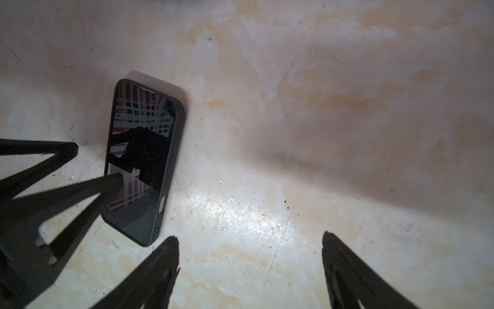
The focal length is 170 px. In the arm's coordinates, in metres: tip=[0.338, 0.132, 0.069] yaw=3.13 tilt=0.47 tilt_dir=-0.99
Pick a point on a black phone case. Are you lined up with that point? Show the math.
Black phone case: pixel (179, 121)
Where the gripper would land: (266, 208)
Error right in the picture ≈ -0.078 m
Error up in the picture ≈ 0.070 m
Picture right, in the arm's axes = (cos(yaw), sin(yaw)) = (cos(3.13), sin(3.13)) = (-1.000, 0.012)
Picture up, in the arm's axes = (-sin(yaw), cos(yaw)) = (-0.012, -1.000)
Move = error right * picture right + error up * picture up = -0.078 * (-1.000, 0.012) + 0.070 * (-0.012, -1.000) = (0.077, -0.071) m
Target = tip + move = (0.338, 0.132) + (0.077, -0.071) = (0.415, 0.061) m
Length of the move = sqrt(0.077^2 + (-0.071)^2) = 0.105 m
Lined up (within 0.02 m)? 0.105 >= 0.02, so no
